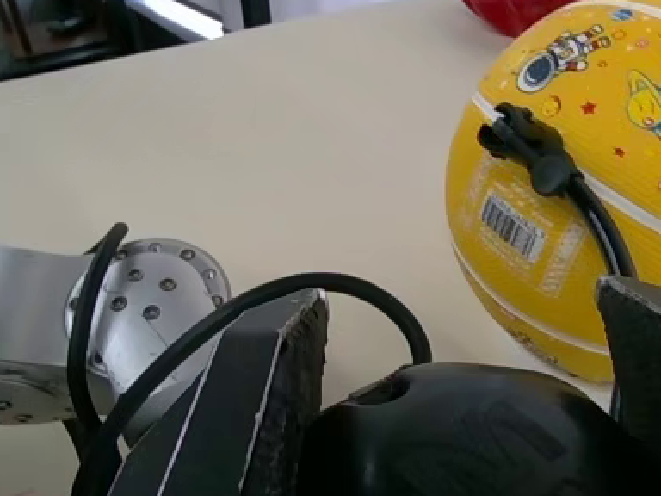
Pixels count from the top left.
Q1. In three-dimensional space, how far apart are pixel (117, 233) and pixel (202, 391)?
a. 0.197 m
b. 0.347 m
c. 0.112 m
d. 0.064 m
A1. a

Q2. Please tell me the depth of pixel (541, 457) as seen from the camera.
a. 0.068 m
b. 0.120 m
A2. a

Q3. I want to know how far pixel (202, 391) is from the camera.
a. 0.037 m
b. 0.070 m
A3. b

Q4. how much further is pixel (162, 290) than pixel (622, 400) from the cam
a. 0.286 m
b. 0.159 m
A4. b

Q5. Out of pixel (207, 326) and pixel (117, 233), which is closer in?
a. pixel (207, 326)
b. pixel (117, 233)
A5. a

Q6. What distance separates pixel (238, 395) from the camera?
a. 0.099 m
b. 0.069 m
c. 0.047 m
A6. b

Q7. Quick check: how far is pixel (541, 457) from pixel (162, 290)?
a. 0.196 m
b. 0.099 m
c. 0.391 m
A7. a

